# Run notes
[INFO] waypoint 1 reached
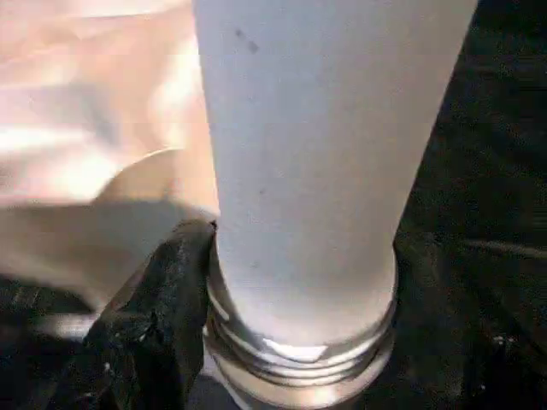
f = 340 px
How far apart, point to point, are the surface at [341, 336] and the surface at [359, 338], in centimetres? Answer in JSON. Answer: {"estimate_cm": 0.5}
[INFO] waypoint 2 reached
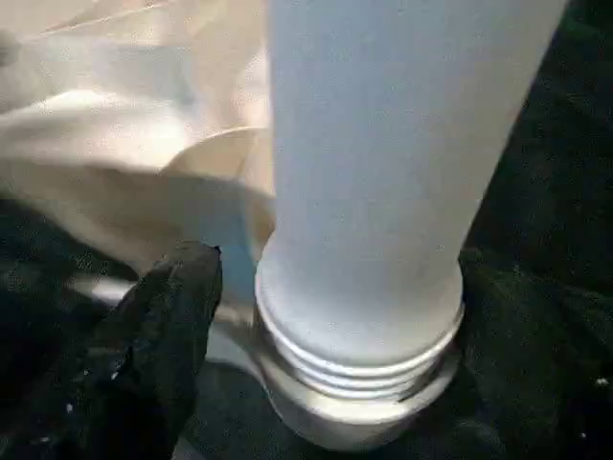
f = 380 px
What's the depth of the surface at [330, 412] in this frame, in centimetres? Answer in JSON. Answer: {"estimate_cm": 8.4}
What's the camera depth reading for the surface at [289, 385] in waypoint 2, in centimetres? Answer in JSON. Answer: {"estimate_cm": 8.6}
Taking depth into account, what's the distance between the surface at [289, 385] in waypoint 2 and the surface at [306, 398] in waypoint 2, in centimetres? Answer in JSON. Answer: {"estimate_cm": 0.5}
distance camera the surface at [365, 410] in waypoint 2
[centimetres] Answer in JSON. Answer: {"estimate_cm": 8.5}
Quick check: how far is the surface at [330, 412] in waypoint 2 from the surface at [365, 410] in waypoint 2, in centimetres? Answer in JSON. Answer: {"estimate_cm": 0.8}
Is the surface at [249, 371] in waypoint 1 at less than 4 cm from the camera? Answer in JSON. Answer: {"estimate": false}
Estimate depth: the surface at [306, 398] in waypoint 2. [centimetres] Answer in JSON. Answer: {"estimate_cm": 8.5}
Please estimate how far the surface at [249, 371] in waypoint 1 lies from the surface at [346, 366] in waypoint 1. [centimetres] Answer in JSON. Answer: {"estimate_cm": 2.5}
